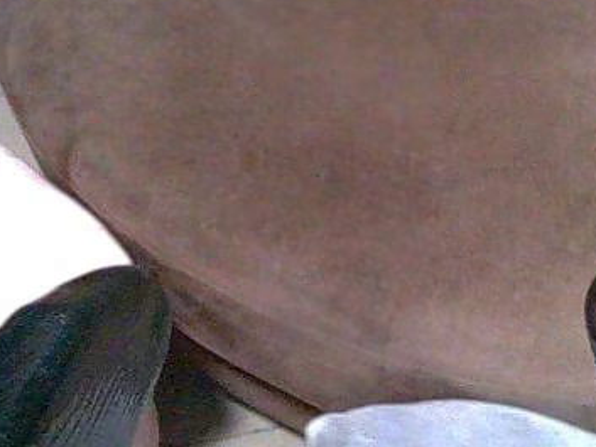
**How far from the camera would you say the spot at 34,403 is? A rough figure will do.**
0.07 m

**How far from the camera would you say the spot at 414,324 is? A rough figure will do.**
0.41 m

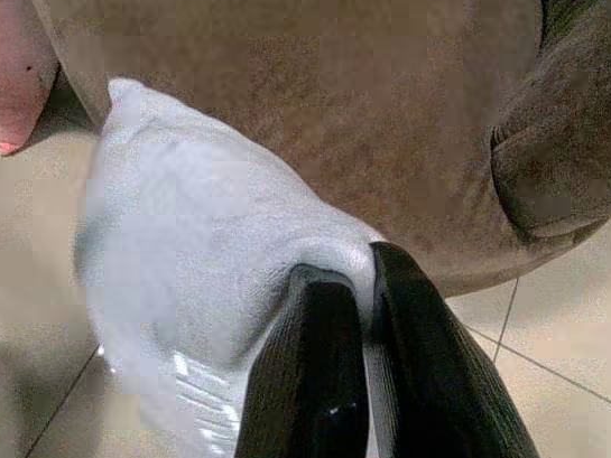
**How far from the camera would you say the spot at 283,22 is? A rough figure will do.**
0.37 m

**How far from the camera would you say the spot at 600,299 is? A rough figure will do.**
0.83 m

